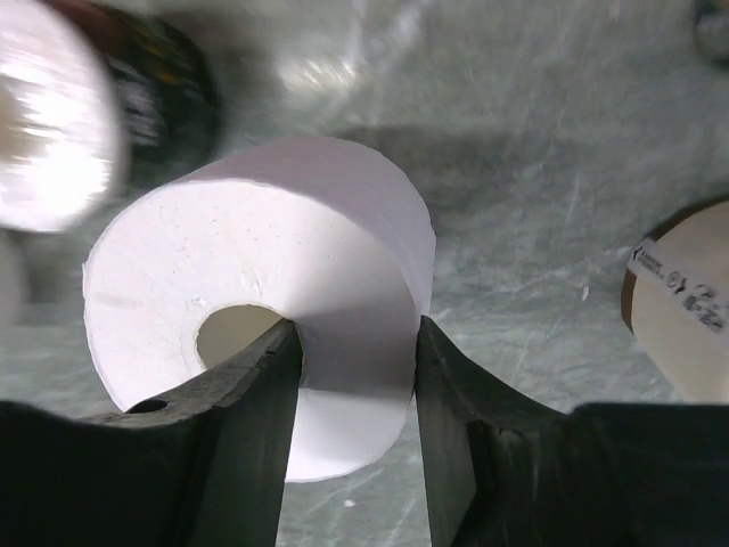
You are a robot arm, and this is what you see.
Depth reading at the spot at pixel (369, 73)? Answer in cm.
~25 cm
I'd like the distance from the camera to the spot at pixel (210, 304). Answer in cm.
~13 cm
If I'm looking through this camera, how far away is the spot at pixel (124, 225)? Answer in cm.
~12 cm
Need to know if the spot at pixel (538, 71) is further from the camera than the spot at pixel (55, 290).
no
